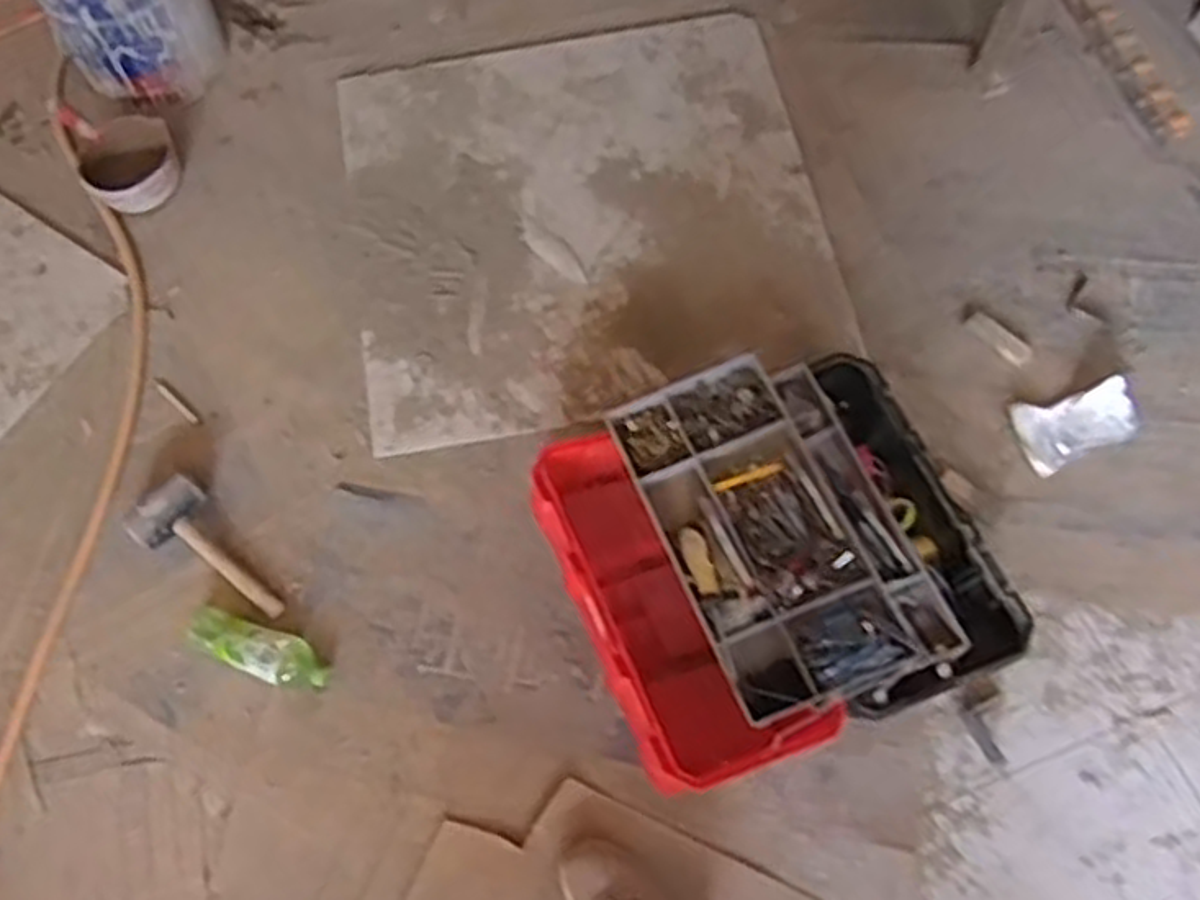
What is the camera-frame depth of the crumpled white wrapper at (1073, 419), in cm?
155.9
